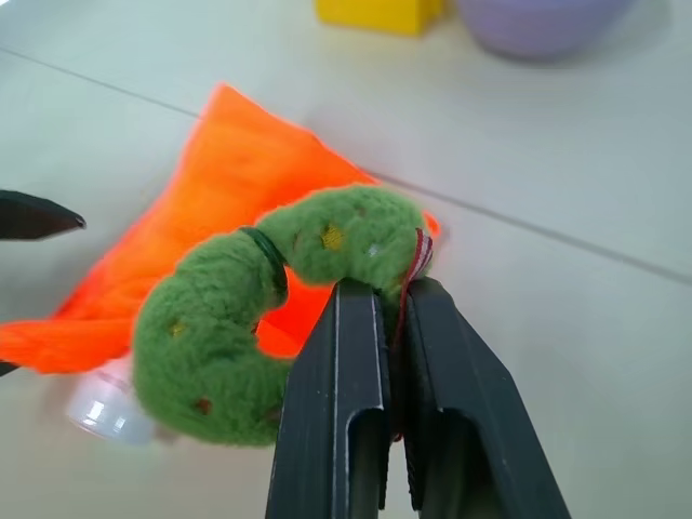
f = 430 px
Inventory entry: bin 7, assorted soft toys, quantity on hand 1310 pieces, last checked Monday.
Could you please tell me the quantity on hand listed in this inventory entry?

1310 pieces

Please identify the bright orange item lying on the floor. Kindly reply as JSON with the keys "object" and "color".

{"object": "piece of fabric or cloth item", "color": "orange"}

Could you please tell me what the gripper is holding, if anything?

A fuzzy green plush item

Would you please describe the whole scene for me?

A dark gripper reaches in over a pale tiled floor, with a curved, fuzzy green plush item at its jaws. Behind it lie a bright orange fabric item and a small whitish, translucent object. A yellow object and a rounded purple object are partly visible along the top edge.

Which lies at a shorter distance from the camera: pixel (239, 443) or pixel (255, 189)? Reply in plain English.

Pixel (239, 443) is nearer the lens.

